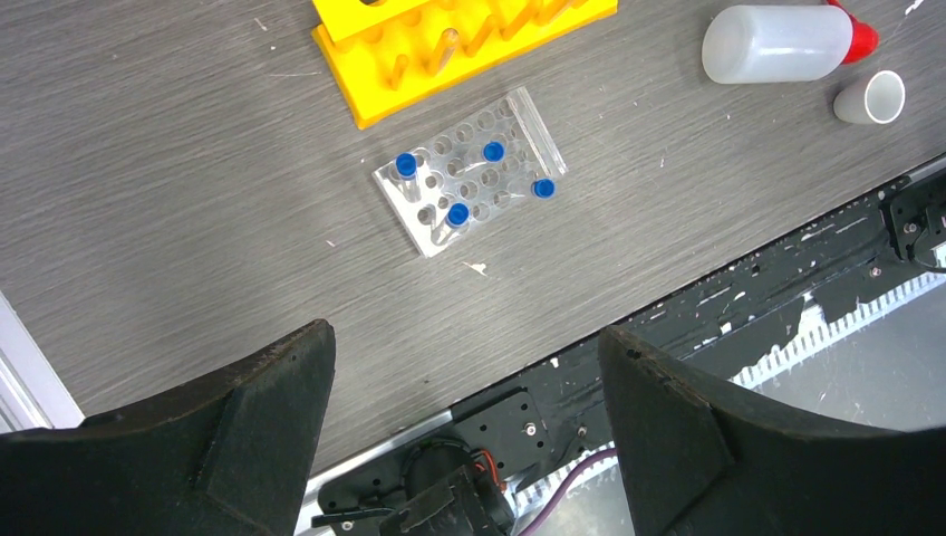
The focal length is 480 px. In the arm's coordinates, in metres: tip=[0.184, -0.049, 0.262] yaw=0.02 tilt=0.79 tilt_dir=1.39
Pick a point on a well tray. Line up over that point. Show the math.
Well tray: at (469, 170)
Going straight down, the gripper lands at: (408, 263)
Gap right in the picture ≈ 0.046 m
Gap up in the picture ≈ 0.073 m
Picture right, in the arm's axes = (cos(yaw), sin(yaw)) = (cos(0.02), sin(0.02)) = (1.000, 0.020)
Picture up, in the arm's axes = (-sin(yaw), cos(yaw)) = (-0.020, 1.000)
Move = gap right * picture right + gap up * picture up = 0.046 * (1.000, 0.020) + 0.073 * (-0.020, 1.000) = (0.045, 0.074) m
Target = tip + move = (0.184, -0.049) + (0.045, 0.074) = (0.229, 0.025) m
Distance to move = sqrt(0.045^2 + 0.074^2) = 0.087 m
Lined up before moving (within 0.02 m)? 0.087 >= 0.02, so no
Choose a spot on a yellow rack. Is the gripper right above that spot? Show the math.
Yellow rack: at (446, 46)
Going straight down, the gripper lands at: (408, 263)
Gap right in the picture ≈ 0.020 m
Gap up in the picture ≈ 0.143 m
Picture right, in the arm's axes = (cos(yaw), sin(yaw)) = (cos(0.02), sin(0.02)) = (1.000, 0.020)
Picture up, in the arm's axes = (-sin(yaw), cos(yaw)) = (-0.020, 1.000)
Move = gap right * picture right + gap up * picture up = 0.020 * (1.000, 0.020) + 0.143 * (-0.020, 1.000) = (0.017, 0.143) m
Target = tip + move = (0.184, -0.049) + (0.017, 0.143) = (0.201, 0.094) m
Distance to move = sqrt(0.017^2 + 0.143^2) = 0.144 m
Lined up (within 0.02 m)? 0.144 >= 0.02, so no
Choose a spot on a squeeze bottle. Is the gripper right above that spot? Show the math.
Squeeze bottle: at (775, 42)
Going straight down, the gripper lands at: (408, 263)
Gap right in the picture ≈ 0.285 m
Gap up in the picture ≈ 0.172 m
Picture right, in the arm's axes = (cos(yaw), sin(yaw)) = (cos(0.02), sin(0.02)) = (1.000, 0.020)
Picture up, in the arm's axes = (-sin(yaw), cos(yaw)) = (-0.020, 1.000)
Move = gap right * picture right + gap up * picture up = 0.285 * (1.000, 0.020) + 0.172 * (-0.020, 1.000) = (0.282, 0.178) m
Target = tip + move = (0.184, -0.049) + (0.282, 0.178) = (0.466, 0.129) m
Distance to move = sqrt(0.282^2 + 0.178^2) = 0.333 m
Lined up (within 0.02 m)? 0.333 >= 0.02, so no
